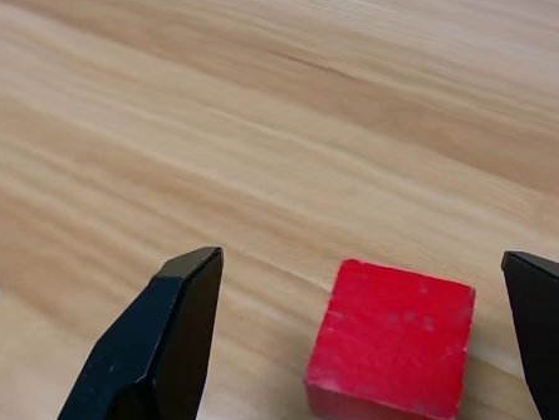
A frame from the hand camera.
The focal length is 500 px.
<question>Need the camera-distance difference: the point at x=398, y=3 minus the point at x=84, y=249.</question>
<answer>About 6.8 centimeters</answer>
<question>Using depth, how far is the point at x=143, y=160 from the point at x=364, y=92?</question>
<answer>About 10.7 centimeters</answer>
<question>Please verify whether the lens is less than 20 centimeters from the point at x=212, y=272. Reply YES or NO.</question>
<answer>YES</answer>
